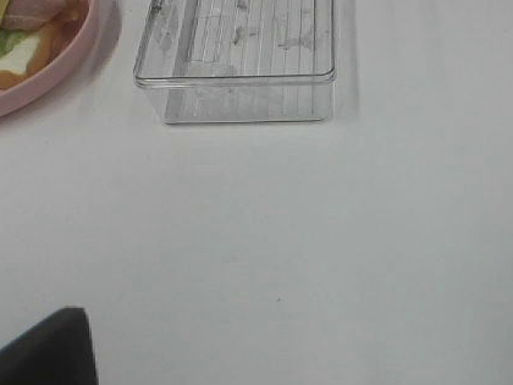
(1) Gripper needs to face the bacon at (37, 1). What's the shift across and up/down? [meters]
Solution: Jog 0.195 m left and 0.032 m up.
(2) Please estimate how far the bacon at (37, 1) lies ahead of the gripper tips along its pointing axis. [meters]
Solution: Still 0.384 m.
